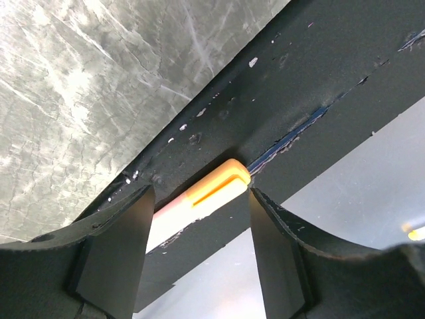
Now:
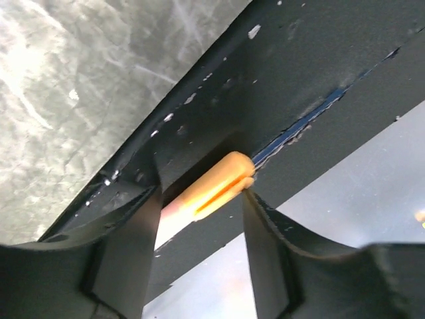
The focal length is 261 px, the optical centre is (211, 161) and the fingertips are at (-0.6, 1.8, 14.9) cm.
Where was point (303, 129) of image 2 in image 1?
[292, 140]
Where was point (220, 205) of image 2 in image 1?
[221, 204]
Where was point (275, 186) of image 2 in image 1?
[270, 190]
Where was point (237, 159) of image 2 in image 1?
[233, 165]
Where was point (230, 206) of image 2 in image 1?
[230, 206]
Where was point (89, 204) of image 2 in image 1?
[110, 200]
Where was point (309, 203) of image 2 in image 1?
[301, 207]
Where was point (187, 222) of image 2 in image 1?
[192, 220]
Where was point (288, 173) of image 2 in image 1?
[281, 178]
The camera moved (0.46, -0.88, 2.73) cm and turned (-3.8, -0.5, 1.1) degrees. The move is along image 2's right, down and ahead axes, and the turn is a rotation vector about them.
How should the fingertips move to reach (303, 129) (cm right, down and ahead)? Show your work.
Match in image 1: (292, 140)
Lens distortion: small
Without the rotation = (292, 140) rotated by (3.8, 0.5, -1.1) degrees = (295, 121)
Parallax in x = 295 − 303 = -8 px, too small to triangulate
Depth by eye ≈ 14.5 cm
Right of the camera = (x − centre x) × depth ÷ focal length = (303 − 211) × 14.5 ÷ 261 = 5.1 cm
Down from the camera = (y − centre y) × depth ÷ focal length = (129 − 161) × 14.5 ÷ 261 = -1.8 cm
From the fingertips = (right, down, depth) − fingertips = (5.1, -1.8, 14.5) − (-0.6, 1.8, 14.9) = (5.7, -3.6, -0.4) cm
If I closed now, would that point be between the fingertips? no
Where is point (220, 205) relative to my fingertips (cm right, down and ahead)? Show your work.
Match in image 1: (221, 204)
Lens distortion: small
Without the rotation = (221, 204) rotated by (3.8, 0.5, -1.1) degrees = (224, 186)
Parallax in y = 186 − 205 = -19 px
Pixels from centre = 186 − 161 = 25 px
Depth = (focal length × move down − pixels from centre × move ahead) ÷ parallax = (261 × (-0.88) − 25 × 2.73) ÷ (-19) = (-229.68 − 68.25) ÷ (-19) = -297.93 ÷ (-19) = 15.7 cm
Right of the camera = (x − centre x) × depth ÷ focal length = (220 − 211) × 15.7 ÷ 261 = 0.5 cm
Down from the camera = (y − centre y) × depth ÷ focal length = (205 − 161) × 15.7 ÷ 261 = 2.6 cm
From the fingertips = (right, down, depth) − fingertips = (0.5, 2.6, 15.7) − (-0.6, 1.8, 14.9) = (1.1, 0.8, 0.8) cm
If I closed now, would that point be between the fingertips? maybe
